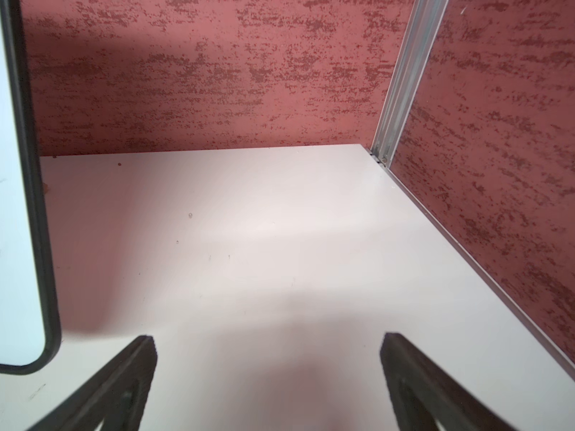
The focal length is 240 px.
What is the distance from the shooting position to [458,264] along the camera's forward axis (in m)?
0.277

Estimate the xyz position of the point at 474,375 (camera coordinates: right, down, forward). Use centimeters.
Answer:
(13.8, 11.1, 19.5)

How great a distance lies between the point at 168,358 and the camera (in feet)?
0.590

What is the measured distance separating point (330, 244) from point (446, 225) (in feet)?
0.726

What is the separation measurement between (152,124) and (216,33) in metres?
0.174

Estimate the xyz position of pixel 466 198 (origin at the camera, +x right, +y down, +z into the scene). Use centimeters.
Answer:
(24.3, -2.2, 35.4)

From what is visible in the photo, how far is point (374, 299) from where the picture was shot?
0.772 ft

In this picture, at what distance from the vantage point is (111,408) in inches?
2.66

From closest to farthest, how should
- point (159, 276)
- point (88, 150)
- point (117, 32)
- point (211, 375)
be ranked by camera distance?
point (211, 375)
point (159, 276)
point (117, 32)
point (88, 150)

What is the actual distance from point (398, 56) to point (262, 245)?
15.35 inches

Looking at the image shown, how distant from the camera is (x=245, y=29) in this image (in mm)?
354

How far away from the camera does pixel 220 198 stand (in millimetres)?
330

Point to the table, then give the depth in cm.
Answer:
[261, 230], 29.1 cm

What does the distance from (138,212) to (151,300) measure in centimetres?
13.3

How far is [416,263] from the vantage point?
0.273m

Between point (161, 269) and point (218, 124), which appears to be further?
point (218, 124)

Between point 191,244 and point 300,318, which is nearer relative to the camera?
point 300,318

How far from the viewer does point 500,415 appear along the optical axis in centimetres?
17.7
